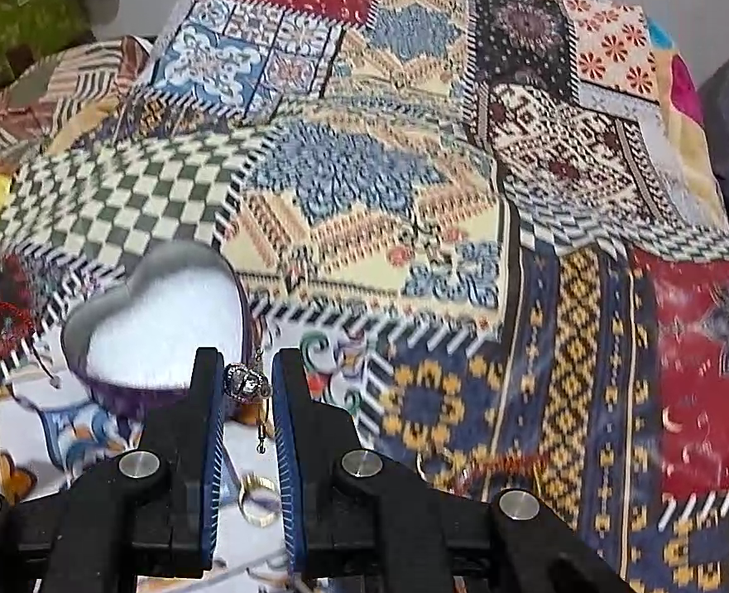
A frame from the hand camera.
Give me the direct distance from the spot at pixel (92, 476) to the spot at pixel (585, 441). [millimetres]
It comes to 233 mm.

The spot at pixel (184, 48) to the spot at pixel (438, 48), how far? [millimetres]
roughly 325 mm

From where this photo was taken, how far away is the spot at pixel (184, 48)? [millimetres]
Looks like 548 mm.

